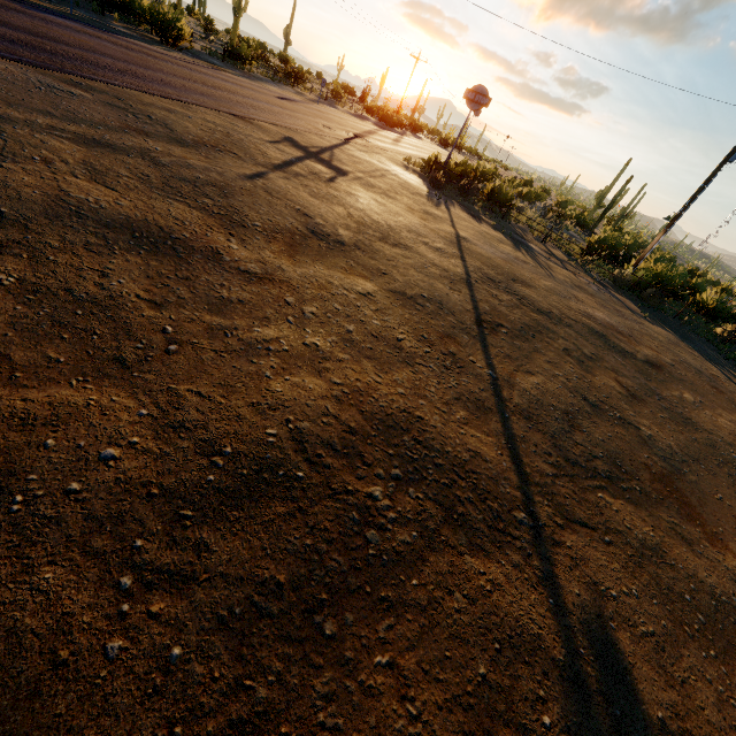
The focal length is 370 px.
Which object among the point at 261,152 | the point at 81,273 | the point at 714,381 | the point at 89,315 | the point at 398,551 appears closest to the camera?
the point at 398,551

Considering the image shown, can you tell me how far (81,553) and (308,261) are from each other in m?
5.00

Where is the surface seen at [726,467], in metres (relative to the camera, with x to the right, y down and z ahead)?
(6.49, 1.80, 6.66)

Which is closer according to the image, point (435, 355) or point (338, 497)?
point (338, 497)

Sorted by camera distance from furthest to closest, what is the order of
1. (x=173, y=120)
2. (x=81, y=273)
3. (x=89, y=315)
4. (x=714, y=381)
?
(x=714, y=381)
(x=173, y=120)
(x=81, y=273)
(x=89, y=315)

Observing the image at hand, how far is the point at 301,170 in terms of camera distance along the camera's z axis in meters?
9.97

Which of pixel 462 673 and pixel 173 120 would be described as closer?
pixel 462 673

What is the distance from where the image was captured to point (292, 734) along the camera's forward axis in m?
1.88

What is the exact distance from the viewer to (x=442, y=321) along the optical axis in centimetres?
646

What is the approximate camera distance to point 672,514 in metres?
4.82

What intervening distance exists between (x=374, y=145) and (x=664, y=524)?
2226 centimetres

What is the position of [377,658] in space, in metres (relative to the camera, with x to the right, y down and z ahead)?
(0.06, 1.79, 2.27)

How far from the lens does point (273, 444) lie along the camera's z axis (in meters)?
3.08

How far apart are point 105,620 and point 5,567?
56 centimetres

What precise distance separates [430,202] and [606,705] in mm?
14986

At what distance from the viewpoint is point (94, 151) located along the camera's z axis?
5.59m

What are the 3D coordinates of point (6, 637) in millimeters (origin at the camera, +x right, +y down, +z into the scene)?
(-1673, 1247, 1702)

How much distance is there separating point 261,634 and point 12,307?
315 centimetres

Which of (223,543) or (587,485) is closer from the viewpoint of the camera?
(223,543)

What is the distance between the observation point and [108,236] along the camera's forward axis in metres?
4.22

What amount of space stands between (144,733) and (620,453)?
6.11 metres

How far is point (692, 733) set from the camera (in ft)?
8.79

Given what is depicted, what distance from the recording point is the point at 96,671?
1756 millimetres
